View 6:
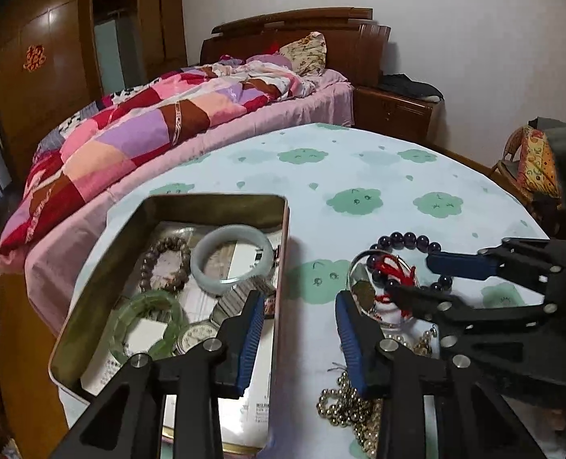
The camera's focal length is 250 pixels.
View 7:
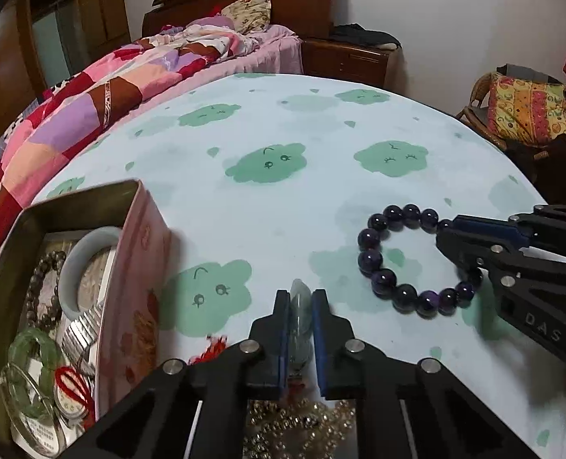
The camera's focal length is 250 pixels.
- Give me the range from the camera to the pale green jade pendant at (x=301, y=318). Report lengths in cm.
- Around 11.1cm
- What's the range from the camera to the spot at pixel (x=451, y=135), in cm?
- Around 20.8cm
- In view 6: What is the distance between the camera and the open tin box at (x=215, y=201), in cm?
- Around 22.8cm
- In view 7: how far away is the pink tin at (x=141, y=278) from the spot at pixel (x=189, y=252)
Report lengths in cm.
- Around 4.1cm
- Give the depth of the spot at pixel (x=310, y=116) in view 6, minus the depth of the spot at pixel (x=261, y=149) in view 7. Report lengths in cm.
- 97.8cm
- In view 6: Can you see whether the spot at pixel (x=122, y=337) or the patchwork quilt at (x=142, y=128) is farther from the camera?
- The patchwork quilt at (x=142, y=128)
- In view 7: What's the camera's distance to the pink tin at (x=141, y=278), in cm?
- Around 11.2cm
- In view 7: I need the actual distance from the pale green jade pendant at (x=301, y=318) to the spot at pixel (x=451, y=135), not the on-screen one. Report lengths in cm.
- Around 24.2cm
